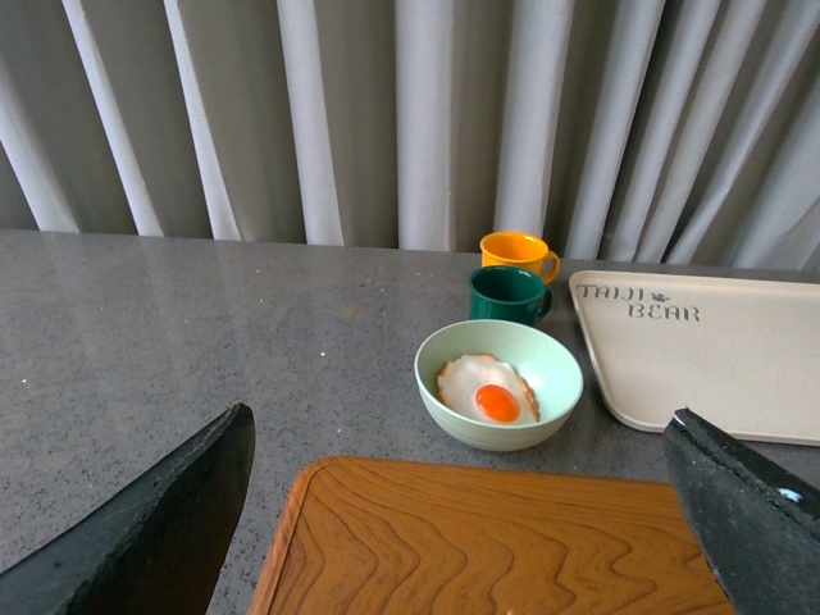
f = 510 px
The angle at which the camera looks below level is 32°.
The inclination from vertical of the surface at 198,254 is 90°.
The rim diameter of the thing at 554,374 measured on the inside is 12.8 cm.
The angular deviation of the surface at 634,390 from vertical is 89°.
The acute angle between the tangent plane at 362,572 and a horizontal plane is 1°.
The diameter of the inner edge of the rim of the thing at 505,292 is 6.6 cm.
